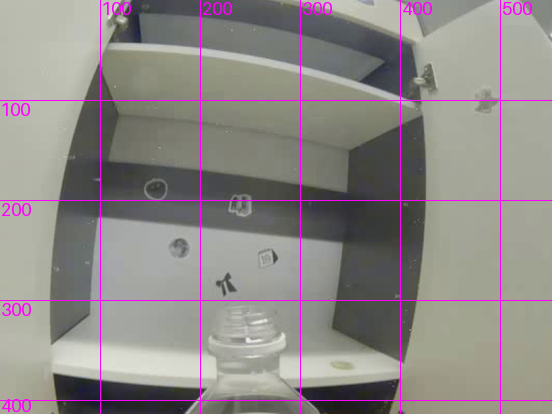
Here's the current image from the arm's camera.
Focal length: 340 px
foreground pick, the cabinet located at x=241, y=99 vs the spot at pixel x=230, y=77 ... The spot at pixel x=230, y=77
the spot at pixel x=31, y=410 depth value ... 20.4 centimeters
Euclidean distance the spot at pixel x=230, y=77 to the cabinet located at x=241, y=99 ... 7.9 centimeters
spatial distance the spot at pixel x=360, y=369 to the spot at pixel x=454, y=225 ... 25.9 centimeters
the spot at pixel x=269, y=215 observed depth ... 67.5 centimeters
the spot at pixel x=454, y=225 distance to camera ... 40.1 centimeters
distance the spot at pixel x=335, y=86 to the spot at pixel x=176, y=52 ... 23.3 centimeters
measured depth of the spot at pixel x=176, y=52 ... 39.6 centimeters
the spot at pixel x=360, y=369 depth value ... 40.4 centimeters
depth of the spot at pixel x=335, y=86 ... 47.3 centimeters
